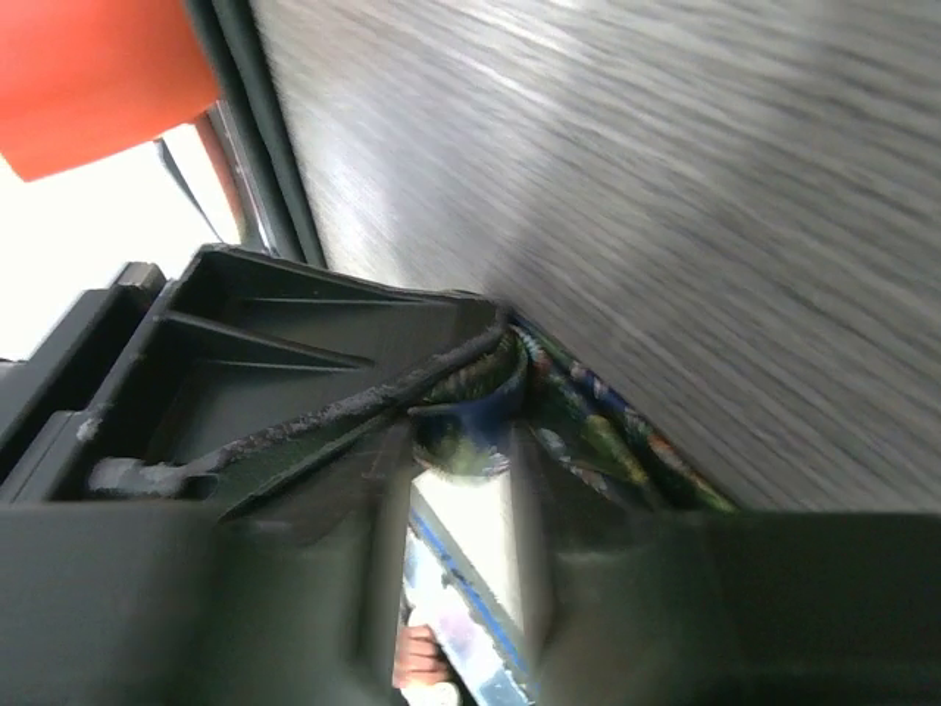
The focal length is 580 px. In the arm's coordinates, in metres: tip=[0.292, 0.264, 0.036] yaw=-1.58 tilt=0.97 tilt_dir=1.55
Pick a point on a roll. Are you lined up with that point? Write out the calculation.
Roll: pixel (468, 411)
Spot straight below the gripper: (535, 380)
Error right in the image ≈ 0.004 m
Error up in the image ≈ 0.011 m, ignoring height (the point only appears below the landing spot because of the viewpoint)
Image right, in the arm's axes = (cos(yaw), sin(yaw)) = (cos(-1.58), sin(-1.58)) = (-0.009, -1.000)
Image up, in the arm's axes = (-sin(yaw), cos(yaw)) = (1.000, -0.009)
Move = error right × image right + error up × image up = 0.004 × (-0.009, -1.000) + 0.011 × (1.000, -0.009) = (0.011, -0.004) m
Target = tip + move = (0.292, 0.264) + (0.011, -0.004) = (0.303, 0.260) m
Length of the move = √(0.011² + (-0.004)²) = 0.012 m
Lined up (within 0.02 m)? 0.012 < 0.02, so yes
